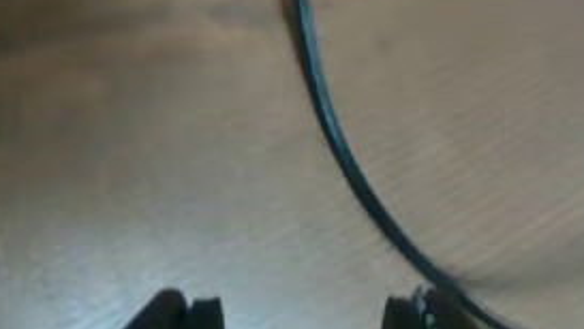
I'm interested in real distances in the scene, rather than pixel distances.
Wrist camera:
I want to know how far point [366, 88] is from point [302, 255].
distance from point [366, 88] to point [302, 255] is roughly 54 mm
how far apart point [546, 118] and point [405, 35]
Measured in 3D, the distance from point [546, 118] to point [405, 35] is 61 mm.
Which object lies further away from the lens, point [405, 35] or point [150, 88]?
Comparing point [150, 88] and point [405, 35], the more distant object is point [405, 35].
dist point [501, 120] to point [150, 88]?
The distance from point [501, 120] to point [150, 88] is 117 mm.
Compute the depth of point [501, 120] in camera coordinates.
Along the camera's viewing axis, point [501, 120] is 232 mm out.
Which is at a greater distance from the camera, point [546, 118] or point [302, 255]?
Of the two, point [546, 118] and point [302, 255], the farther is point [546, 118].
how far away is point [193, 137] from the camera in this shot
The depth of point [193, 137] is 193 mm.
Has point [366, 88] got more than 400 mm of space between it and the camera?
No.
